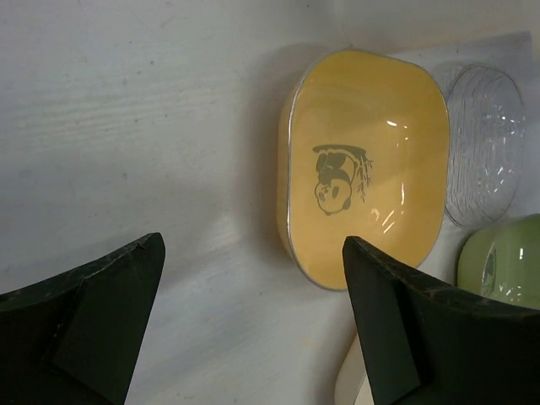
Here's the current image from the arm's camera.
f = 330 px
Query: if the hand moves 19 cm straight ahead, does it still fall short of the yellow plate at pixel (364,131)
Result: no
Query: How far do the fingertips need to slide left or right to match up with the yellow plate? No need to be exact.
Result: 8 cm right
